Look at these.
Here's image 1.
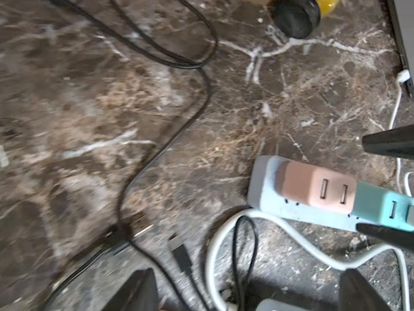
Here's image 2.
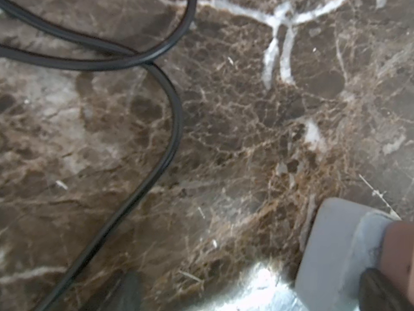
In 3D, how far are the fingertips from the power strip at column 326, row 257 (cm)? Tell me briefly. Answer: It's 3.3 centimetres.
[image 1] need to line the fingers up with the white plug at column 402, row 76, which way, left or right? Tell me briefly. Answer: Looks like right.
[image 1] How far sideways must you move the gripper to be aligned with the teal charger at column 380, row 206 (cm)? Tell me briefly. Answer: I'd say 10.2 centimetres to the right.
